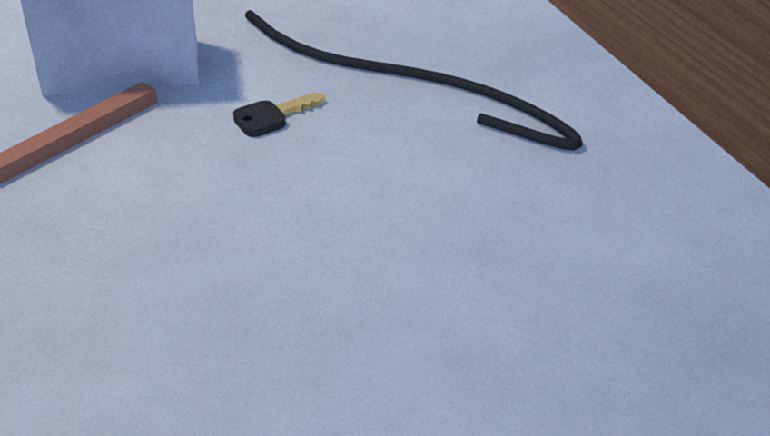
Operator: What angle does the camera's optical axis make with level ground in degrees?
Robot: 39
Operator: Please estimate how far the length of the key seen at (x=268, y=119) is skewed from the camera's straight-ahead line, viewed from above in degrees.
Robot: 58
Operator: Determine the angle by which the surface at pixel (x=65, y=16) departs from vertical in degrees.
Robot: 0
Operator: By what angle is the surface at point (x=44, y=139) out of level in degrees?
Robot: 2
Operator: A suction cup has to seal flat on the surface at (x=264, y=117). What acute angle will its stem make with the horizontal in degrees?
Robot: 90
